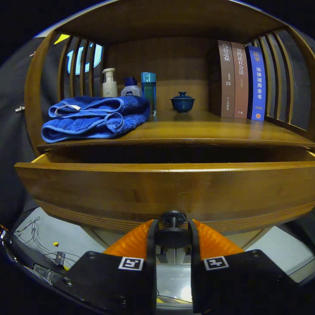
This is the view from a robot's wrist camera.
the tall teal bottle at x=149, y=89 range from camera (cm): 33.4
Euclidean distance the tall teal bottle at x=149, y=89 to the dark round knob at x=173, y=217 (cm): 34.1
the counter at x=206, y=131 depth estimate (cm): 19.8
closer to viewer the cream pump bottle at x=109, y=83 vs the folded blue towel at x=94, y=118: folded blue towel
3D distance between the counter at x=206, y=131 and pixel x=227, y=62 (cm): 25.1
